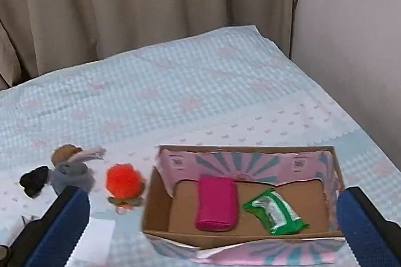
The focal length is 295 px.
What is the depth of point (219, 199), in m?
0.479
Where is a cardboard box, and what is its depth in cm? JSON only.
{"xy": [161, 196], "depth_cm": 49.1}
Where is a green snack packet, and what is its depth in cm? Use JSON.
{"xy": [275, 211], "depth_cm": 44.6}
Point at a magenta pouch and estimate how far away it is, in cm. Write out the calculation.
Location: (217, 203)
Opposite edges: (198, 203), (239, 205)
Span in the image = sqrt((239 - 198)**2 + (205 - 203)**2) = 41 px
Actual span ~ 6.9 cm
Distance from the camera = focal length * actual span / span in the image = 295 * 6.9 / 41 = 49.6 cm
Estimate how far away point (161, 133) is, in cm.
65.0
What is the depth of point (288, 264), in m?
0.414
